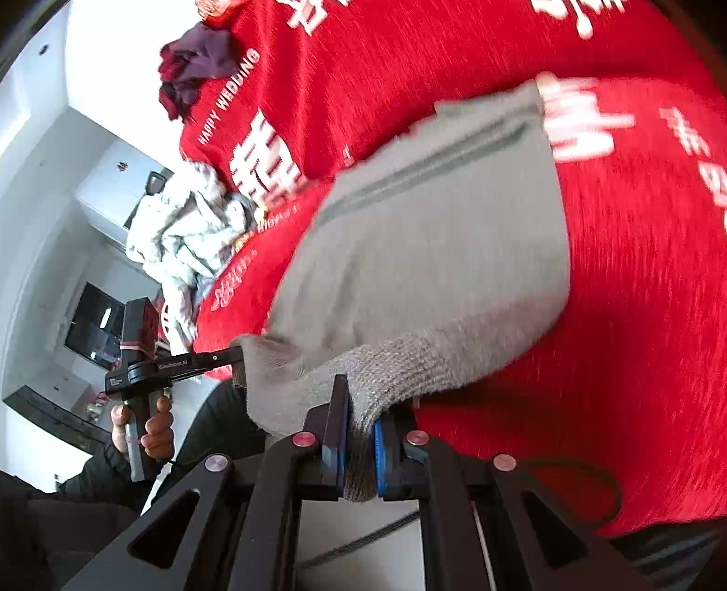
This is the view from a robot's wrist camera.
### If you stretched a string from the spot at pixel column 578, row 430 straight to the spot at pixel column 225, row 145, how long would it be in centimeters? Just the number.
103.3

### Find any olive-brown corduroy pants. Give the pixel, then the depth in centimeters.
Olive-brown corduroy pants not found

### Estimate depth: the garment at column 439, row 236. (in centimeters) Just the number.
23.8

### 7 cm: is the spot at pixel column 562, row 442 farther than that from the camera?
Yep

